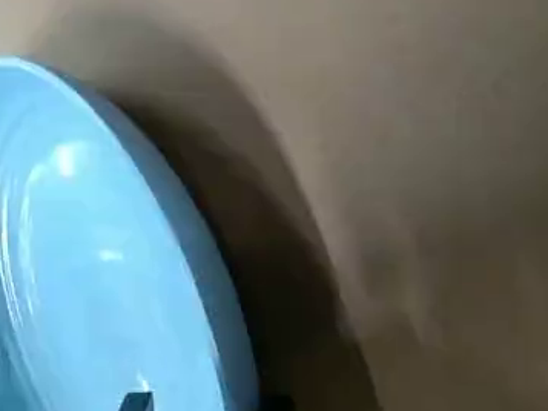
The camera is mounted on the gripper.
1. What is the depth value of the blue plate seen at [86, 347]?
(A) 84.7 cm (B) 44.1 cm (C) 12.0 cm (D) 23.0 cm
D
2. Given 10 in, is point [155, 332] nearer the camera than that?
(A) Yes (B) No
A
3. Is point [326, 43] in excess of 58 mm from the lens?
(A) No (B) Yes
B
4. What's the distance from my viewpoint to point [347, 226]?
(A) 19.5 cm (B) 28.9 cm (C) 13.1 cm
C
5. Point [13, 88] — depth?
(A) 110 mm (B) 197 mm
B
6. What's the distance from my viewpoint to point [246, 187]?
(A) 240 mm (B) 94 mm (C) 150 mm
C
